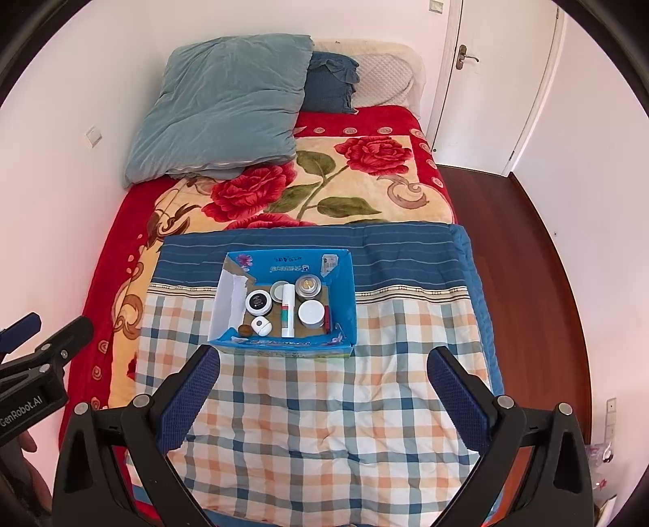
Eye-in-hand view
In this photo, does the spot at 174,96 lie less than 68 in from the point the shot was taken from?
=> Yes
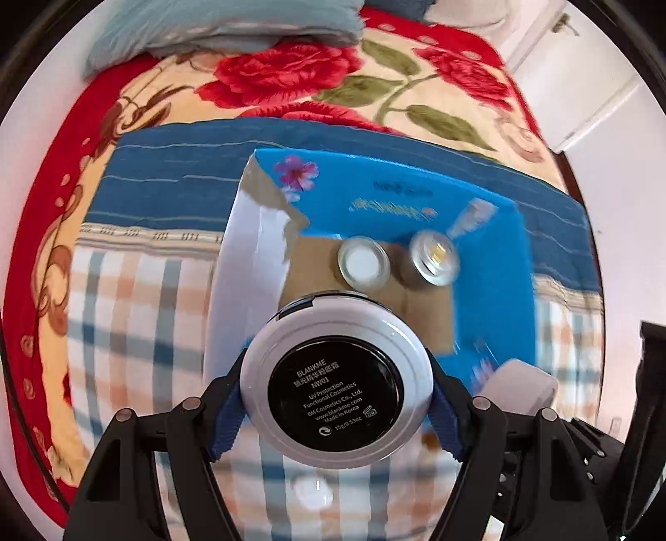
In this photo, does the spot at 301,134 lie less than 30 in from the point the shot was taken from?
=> Yes
